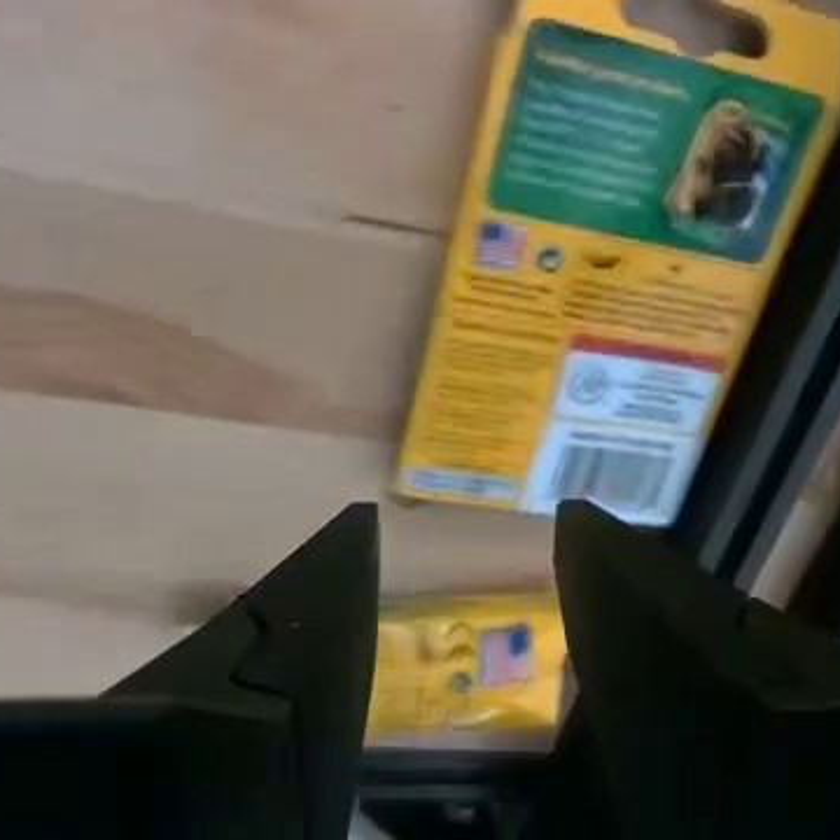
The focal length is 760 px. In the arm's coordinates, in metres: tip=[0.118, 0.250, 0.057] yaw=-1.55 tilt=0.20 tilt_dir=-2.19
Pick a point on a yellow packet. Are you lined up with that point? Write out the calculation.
Yellow packet: at (652, 148)
Spot straight below the gripper: (416, 367)
Offset right in the image ≈ 0.049 m
Offset up in the image ≈ 0.046 m
Image right, in the arm's axes = (cos(yaw), sin(yaw)) = (cos(-1.55), sin(-1.55)) = (0.021, -1.000)
Image up, in the arm's axes = (-sin(yaw), cos(yaw)) = (1.000, 0.021)
Move = offset right · image right + offset up · image up = 0.049 · (0.021, -1.000) + 0.046 · (1.000, 0.021) = (0.047, -0.048) m
Goal = tip + move = (0.118, 0.250) + (0.047, -0.048) = (0.165, 0.202) m
Length of the move = √(0.047² + (-0.048)²) = 0.067 m
Lined up (within 0.02 m)? 0.067 ≥ 0.02, so no
